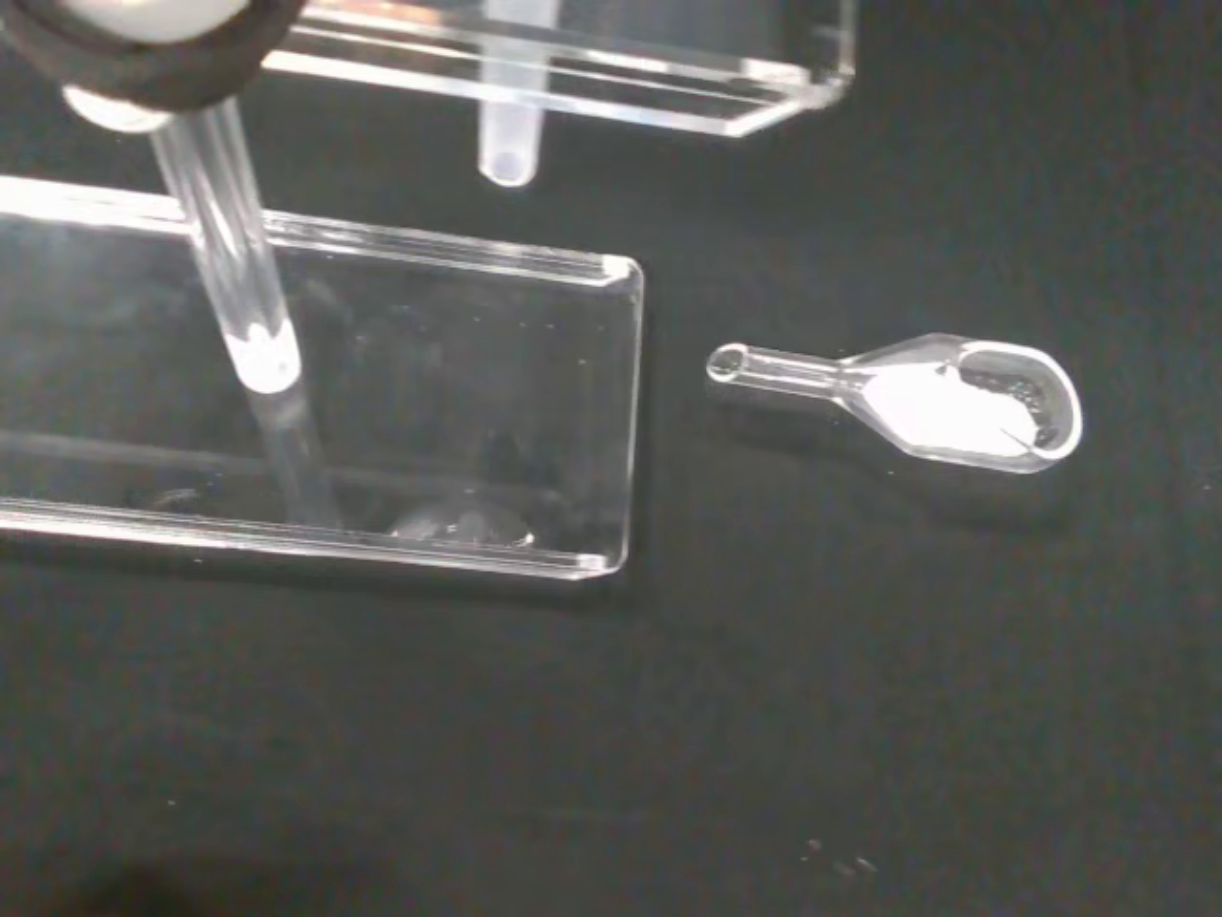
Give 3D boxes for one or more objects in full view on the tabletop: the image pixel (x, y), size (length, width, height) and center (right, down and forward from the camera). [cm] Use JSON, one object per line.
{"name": "clear weighing funnel", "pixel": [942, 398], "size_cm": [10.3, 3.1, 2.6], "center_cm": [8.1, -1.9, 32.7]}

